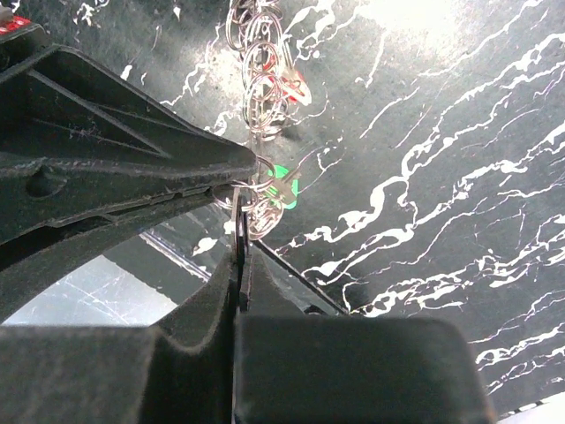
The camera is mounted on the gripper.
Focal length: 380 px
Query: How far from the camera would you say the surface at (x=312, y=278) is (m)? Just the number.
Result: 0.385
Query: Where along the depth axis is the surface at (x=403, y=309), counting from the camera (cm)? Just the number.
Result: 40.6
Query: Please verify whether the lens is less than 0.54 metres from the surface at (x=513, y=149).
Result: Yes
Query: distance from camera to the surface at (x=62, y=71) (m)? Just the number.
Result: 0.126
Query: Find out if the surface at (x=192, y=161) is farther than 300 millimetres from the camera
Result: No
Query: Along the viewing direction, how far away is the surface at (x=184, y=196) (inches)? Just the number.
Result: 5.1
